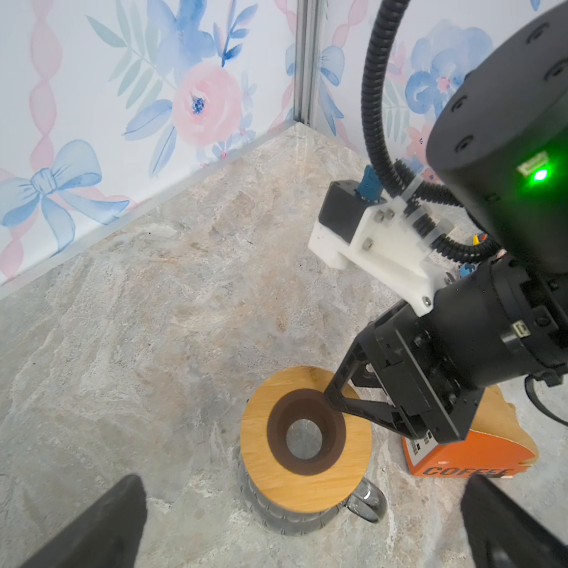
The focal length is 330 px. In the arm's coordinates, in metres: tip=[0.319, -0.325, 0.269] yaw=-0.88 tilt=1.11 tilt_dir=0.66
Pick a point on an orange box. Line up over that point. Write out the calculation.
Orange box: pixel (497, 452)
Where the gripper would land: (289, 544)
Offset right in the image ≈ 0.176 m
Offset up in the image ≈ 0.056 m
Image right, in the arm's axes = (cos(yaw), sin(yaw)) = (cos(-0.88), sin(-0.88)) = (0.637, -0.771)
Image up, in the arm's axes = (-sin(yaw), cos(yaw)) = (0.771, 0.637)
Move = offset right × image right + offset up × image up = 0.176 × (0.637, -0.771) + 0.056 × (0.771, 0.637) = (0.155, -0.100) m
New position = tip + move = (0.319, -0.325) + (0.155, -0.100) = (0.474, -0.425) m
Distance to move = √(0.155² + (-0.100)²) = 0.184 m
Lined up before moving (within 0.02 m)? 0.184 ≥ 0.02, so no
